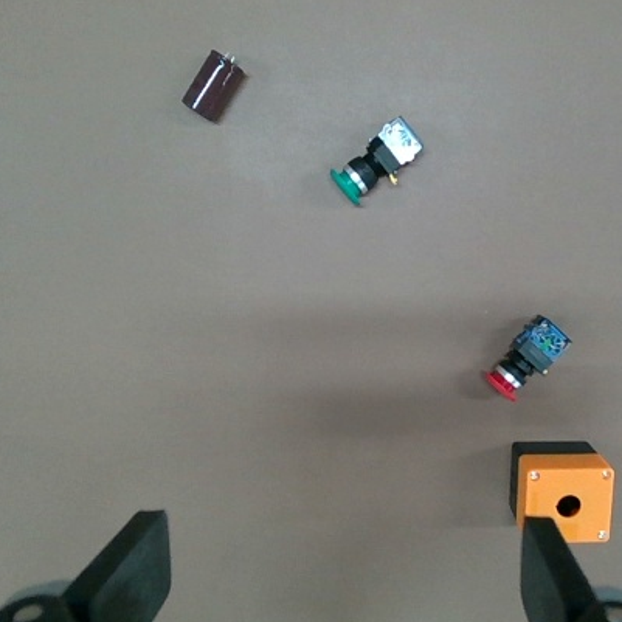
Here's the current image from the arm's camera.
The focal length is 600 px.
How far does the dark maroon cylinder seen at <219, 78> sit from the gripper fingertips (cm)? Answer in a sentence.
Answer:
The separation between the fingertips and the dark maroon cylinder seen at <219, 78> measures 43.6 cm.
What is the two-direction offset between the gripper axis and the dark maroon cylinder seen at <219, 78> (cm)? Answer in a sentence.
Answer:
To center the dark maroon cylinder seen at <219, 78> on the tool axis, the gripper moves 12.7 cm left and 21.1 cm up.
